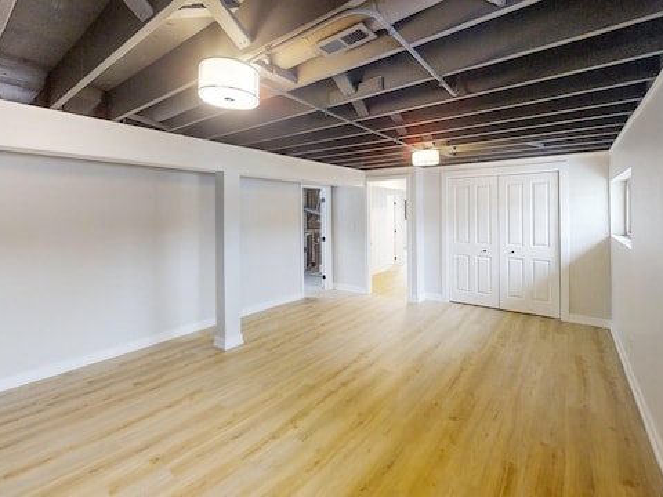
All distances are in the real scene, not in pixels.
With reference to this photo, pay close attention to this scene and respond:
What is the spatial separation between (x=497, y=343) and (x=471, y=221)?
2217mm

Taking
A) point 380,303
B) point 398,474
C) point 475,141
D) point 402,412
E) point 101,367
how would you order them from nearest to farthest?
point 398,474, point 402,412, point 101,367, point 475,141, point 380,303

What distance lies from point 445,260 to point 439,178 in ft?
4.51

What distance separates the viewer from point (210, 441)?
2.30 meters

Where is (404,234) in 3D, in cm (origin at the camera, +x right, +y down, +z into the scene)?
(214, -43, 1047)

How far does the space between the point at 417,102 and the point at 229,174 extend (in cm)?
218

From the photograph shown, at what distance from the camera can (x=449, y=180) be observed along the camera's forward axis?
5826mm

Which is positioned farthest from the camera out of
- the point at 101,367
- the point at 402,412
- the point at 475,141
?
the point at 475,141

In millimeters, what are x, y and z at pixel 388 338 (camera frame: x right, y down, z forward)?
(683, 1083, 4231)

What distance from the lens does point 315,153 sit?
4883 mm

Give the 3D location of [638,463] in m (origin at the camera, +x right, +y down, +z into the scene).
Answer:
(1.80, 1.26, 2.09)

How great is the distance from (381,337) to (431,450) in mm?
2084

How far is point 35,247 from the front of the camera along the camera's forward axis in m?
3.16

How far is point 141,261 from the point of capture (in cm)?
398

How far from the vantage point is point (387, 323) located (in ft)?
15.8

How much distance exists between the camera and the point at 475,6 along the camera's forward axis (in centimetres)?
156

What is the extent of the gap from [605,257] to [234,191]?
15.6 ft

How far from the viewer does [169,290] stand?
4.27m

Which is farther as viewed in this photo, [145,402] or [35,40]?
[145,402]

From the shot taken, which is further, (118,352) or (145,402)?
(118,352)

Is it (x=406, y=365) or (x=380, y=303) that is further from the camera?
(x=380, y=303)

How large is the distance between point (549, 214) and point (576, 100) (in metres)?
2.60

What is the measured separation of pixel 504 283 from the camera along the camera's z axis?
17.9ft
